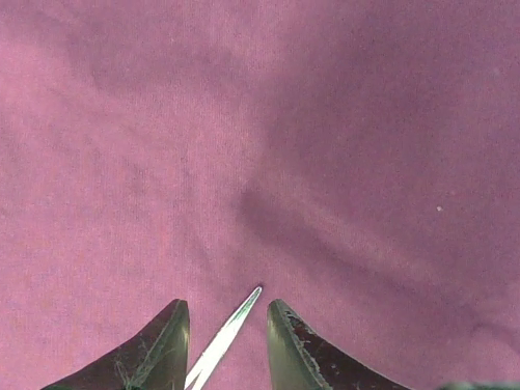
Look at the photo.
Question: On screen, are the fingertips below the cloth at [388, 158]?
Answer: yes

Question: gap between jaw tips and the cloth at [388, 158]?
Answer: 98 millimetres

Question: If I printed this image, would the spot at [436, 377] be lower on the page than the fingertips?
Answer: yes

